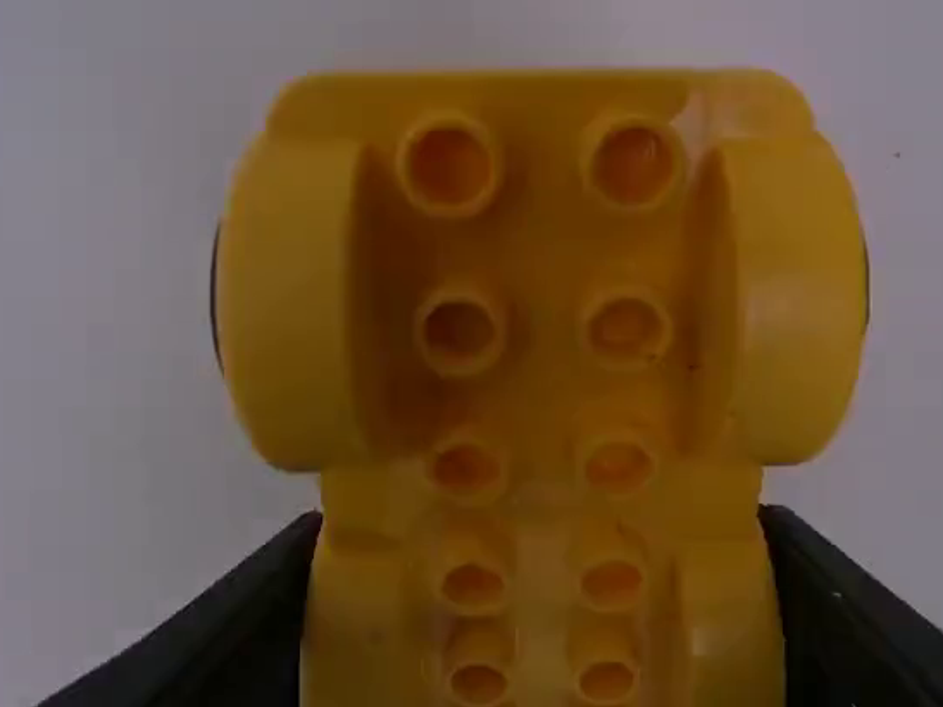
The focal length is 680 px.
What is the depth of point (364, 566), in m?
0.077
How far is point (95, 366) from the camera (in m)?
0.137
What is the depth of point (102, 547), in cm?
14.5
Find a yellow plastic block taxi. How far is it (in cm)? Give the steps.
Location: (537, 280)
Edges: (230, 389), (852, 389)
Span in the image = 852 - 230 = 622 px
Actual span ≈ 6.0 cm
Distance from the camera = focal length × actual span / span in the image = 680 × 6.0 / 622 = 6.6 cm
